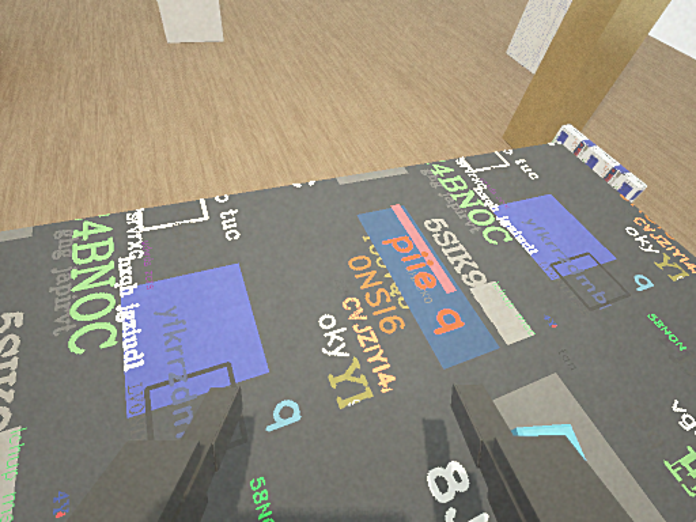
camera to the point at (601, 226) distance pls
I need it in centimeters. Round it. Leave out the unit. 29
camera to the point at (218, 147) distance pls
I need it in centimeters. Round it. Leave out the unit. 172
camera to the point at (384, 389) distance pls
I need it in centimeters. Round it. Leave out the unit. 19
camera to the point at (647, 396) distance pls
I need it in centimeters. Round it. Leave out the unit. 20
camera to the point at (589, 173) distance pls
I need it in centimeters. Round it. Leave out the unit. 33
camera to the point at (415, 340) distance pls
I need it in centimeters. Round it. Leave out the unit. 21
